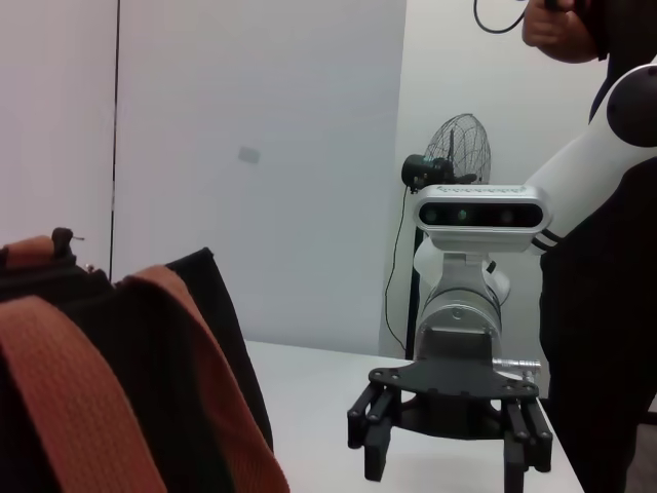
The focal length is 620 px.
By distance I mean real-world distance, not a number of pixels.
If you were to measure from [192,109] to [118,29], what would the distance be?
147mm

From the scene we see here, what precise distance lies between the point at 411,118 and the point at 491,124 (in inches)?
12.58

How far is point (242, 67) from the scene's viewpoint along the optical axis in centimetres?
85.9

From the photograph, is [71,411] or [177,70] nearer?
[71,411]

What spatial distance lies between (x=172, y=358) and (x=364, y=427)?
0.626ft

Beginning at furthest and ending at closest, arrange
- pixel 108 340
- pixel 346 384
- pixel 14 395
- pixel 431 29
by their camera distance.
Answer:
pixel 431 29, pixel 346 384, pixel 108 340, pixel 14 395

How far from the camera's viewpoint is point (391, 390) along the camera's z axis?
0.40 meters

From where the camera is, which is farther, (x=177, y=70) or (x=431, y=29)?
(x=431, y=29)

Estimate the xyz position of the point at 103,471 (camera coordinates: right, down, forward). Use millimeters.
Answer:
(-56, 57, 162)

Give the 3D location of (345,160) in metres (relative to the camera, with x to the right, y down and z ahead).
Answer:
(0.033, -0.123, 0.867)

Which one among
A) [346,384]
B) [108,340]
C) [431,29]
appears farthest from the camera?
[431,29]

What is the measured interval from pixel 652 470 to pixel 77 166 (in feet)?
6.30

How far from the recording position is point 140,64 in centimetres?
87.7

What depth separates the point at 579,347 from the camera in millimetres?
1020

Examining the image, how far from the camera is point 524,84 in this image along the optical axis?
8.164ft

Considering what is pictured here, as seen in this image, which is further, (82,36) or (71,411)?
(82,36)

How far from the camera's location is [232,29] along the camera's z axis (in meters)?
0.85

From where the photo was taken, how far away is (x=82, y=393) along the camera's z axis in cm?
16.0

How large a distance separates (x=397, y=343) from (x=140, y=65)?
6.486 feet

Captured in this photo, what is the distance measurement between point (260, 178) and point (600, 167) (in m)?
0.45

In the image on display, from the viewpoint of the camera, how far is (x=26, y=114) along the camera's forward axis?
0.70m

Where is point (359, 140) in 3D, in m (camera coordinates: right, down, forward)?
(0.052, -0.150, 0.859)

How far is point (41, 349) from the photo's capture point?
0.15 meters
